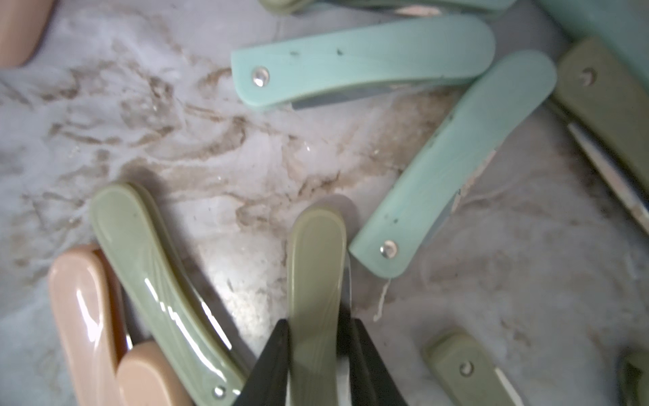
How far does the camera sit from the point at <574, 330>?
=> 9.5 centimeters, roughly.
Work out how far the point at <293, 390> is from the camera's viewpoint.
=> The point at <293, 390> sits about 8.8 centimeters away.
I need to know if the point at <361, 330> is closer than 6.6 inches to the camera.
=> Yes.
